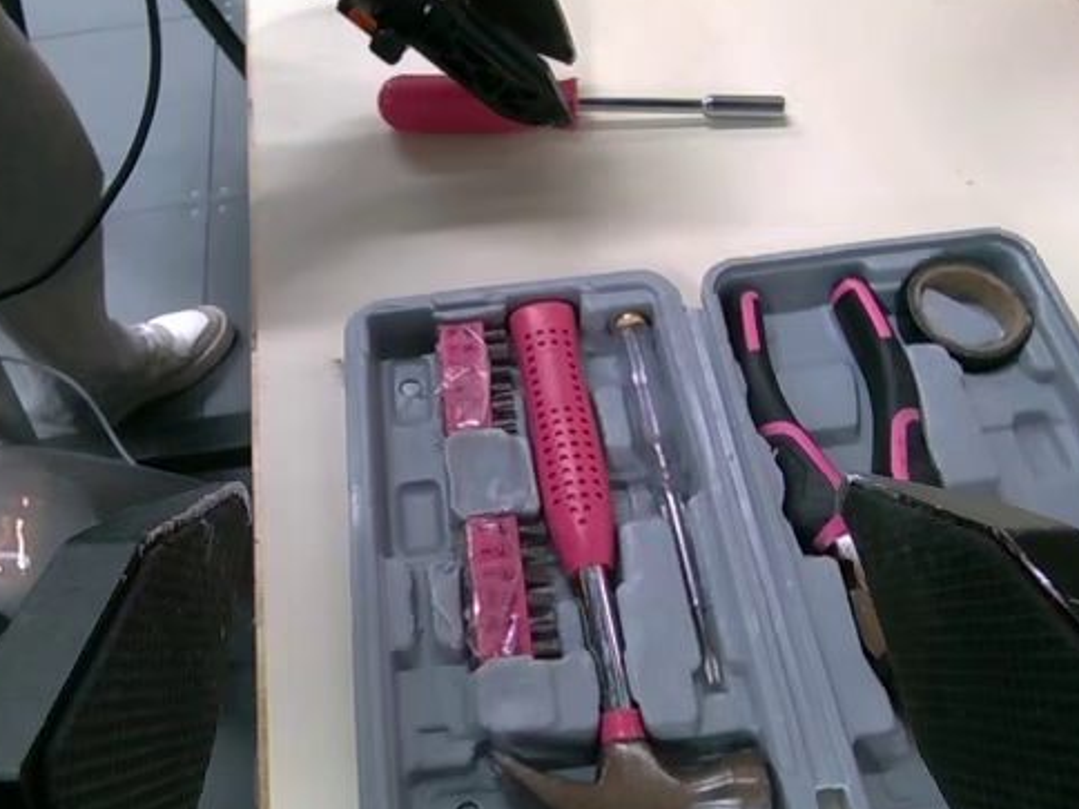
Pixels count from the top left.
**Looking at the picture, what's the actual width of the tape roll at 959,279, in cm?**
4.3 cm

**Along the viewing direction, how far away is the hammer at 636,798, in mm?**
231 mm

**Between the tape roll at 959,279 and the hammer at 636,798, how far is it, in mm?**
217 mm

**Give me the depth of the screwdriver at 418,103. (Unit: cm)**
37.5 cm

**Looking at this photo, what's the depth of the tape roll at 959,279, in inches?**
12.2 in

